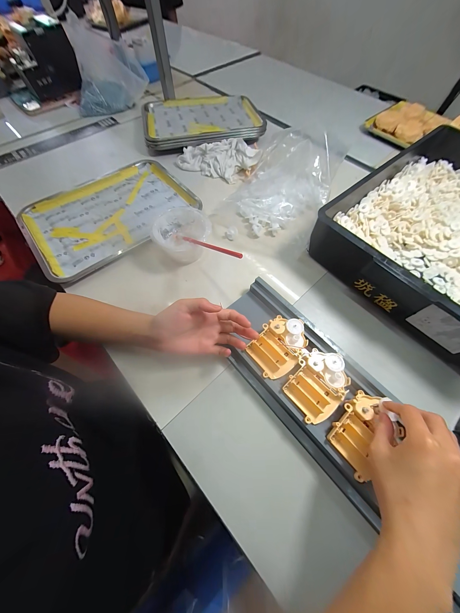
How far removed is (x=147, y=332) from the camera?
11.49 inches

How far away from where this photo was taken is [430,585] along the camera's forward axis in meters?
0.149

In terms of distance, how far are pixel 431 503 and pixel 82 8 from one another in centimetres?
242.3

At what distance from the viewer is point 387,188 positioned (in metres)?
0.463

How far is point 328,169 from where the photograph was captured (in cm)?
47.5

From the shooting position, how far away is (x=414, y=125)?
2.072 feet

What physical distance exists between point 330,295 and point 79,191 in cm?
63.9

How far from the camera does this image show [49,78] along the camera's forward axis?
69.6 centimetres

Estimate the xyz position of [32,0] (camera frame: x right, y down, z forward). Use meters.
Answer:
(-1.117, -1.736, 1.177)

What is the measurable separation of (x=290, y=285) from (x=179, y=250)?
24.1 centimetres

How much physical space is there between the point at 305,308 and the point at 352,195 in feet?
0.899

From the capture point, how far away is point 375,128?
657 millimetres

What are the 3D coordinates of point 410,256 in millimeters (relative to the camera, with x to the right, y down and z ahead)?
(383, -107, 440)

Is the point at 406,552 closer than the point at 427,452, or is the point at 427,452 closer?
the point at 406,552

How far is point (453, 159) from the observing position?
508 millimetres

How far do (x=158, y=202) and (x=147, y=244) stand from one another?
0.133m

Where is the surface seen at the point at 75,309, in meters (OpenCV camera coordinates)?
(-0.250, 0.004, 0.335)

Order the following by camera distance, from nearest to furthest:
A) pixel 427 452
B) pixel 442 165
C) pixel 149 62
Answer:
pixel 427 452 → pixel 442 165 → pixel 149 62

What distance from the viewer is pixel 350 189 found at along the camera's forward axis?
1.283 feet

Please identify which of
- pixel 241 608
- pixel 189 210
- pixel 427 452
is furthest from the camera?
pixel 189 210

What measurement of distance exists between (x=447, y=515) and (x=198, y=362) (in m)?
0.301

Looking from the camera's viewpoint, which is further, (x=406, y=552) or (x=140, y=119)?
(x=140, y=119)
